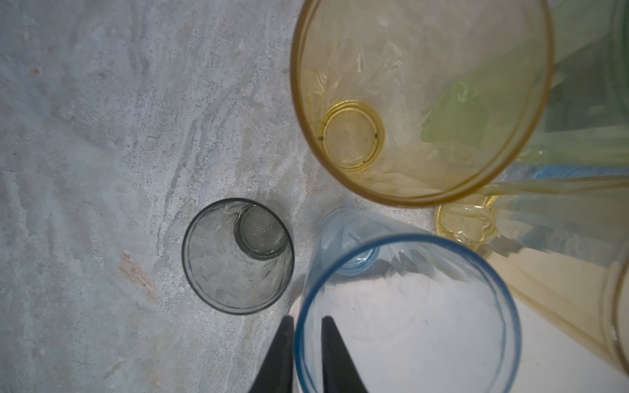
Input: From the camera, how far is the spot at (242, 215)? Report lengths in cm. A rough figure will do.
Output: About 22 centimetres from the camera.
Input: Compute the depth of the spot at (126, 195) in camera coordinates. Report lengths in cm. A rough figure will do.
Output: 22 centimetres from the camera.
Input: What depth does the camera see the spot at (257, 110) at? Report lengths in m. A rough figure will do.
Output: Close to 0.21 metres.
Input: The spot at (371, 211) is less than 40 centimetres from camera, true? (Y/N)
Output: Y
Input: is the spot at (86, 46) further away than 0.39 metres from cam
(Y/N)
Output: N
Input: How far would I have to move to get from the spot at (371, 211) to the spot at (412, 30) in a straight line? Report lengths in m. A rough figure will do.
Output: Somewhere around 0.16 metres.
